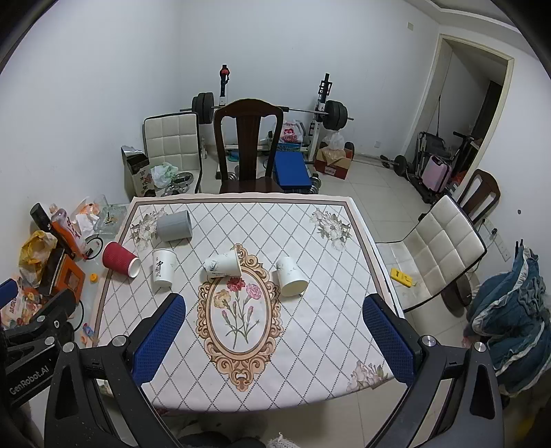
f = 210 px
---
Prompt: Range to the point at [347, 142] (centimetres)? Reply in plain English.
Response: From where the picture was taken, the point at [347, 142] is about 236.7 cm away.

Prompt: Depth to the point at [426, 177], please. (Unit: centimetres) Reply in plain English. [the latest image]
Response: Along the camera's viewing axis, the point at [426, 177] is 225.2 cm out.

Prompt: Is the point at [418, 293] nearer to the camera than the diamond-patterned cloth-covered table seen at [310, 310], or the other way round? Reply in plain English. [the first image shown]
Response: Of the diamond-patterned cloth-covered table seen at [310, 310] and the point at [418, 293], the lower depth value goes to the diamond-patterned cloth-covered table seen at [310, 310].

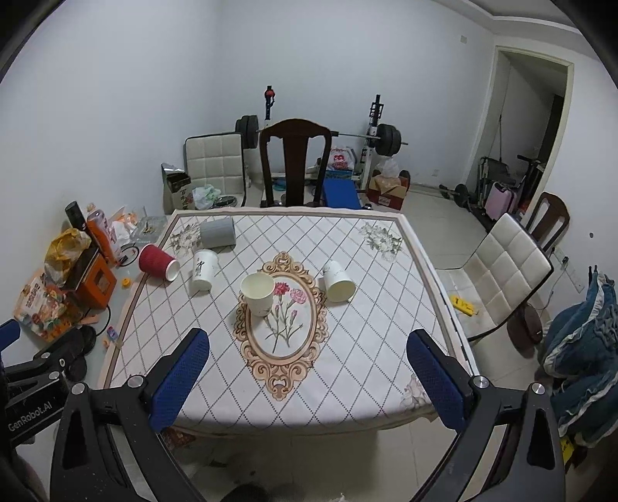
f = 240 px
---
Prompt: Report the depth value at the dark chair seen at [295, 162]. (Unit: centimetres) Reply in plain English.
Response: The estimated depth of the dark chair seen at [295, 162] from the camera is 133.1 cm.

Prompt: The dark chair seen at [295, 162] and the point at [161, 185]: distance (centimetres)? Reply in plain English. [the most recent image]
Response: The distance from the dark chair seen at [295, 162] to the point at [161, 185] is 79.6 cm.

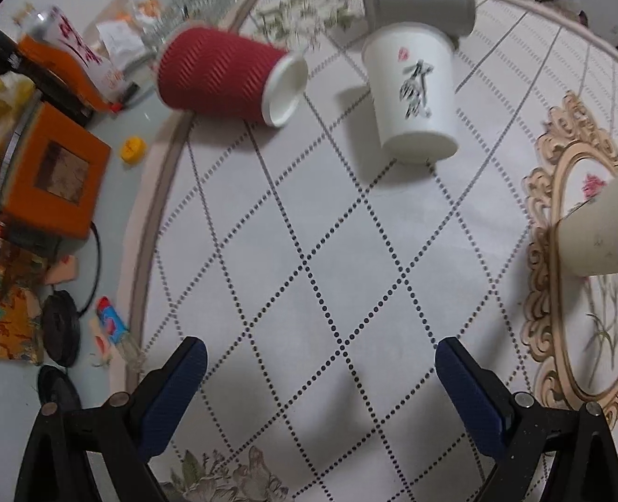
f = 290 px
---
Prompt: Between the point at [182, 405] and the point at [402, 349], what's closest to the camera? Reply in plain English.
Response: Of the point at [182, 405] and the point at [402, 349], the lower depth value goes to the point at [182, 405].

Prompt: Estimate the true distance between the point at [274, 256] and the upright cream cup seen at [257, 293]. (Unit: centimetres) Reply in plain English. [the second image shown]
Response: The distance separating the point at [274, 256] and the upright cream cup seen at [257, 293] is roughly 21.4 cm.

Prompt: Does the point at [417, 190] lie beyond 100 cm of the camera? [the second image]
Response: Yes.

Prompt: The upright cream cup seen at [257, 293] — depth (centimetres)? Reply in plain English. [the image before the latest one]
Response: The distance from the camera to the upright cream cup seen at [257, 293] is 49.0 cm.

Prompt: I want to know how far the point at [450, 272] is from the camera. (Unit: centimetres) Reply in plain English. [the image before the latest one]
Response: From where the picture was taken, the point at [450, 272] is about 111.4 cm away.

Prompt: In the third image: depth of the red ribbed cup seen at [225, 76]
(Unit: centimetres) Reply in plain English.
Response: Judging by eye, the red ribbed cup seen at [225, 76] is 17.5 cm from the camera.

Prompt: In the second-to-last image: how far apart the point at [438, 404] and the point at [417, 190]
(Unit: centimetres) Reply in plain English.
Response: The estimated distance from the point at [417, 190] to the point at [438, 404] is 309.5 cm.

